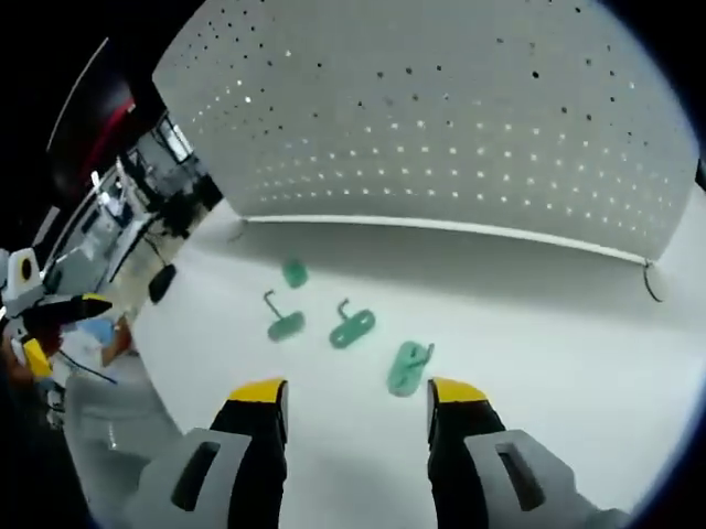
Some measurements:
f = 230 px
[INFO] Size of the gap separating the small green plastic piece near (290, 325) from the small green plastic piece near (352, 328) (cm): 4
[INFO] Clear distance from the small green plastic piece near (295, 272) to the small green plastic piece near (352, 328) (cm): 6
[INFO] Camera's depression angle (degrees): 46
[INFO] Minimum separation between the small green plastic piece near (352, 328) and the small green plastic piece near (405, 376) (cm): 3
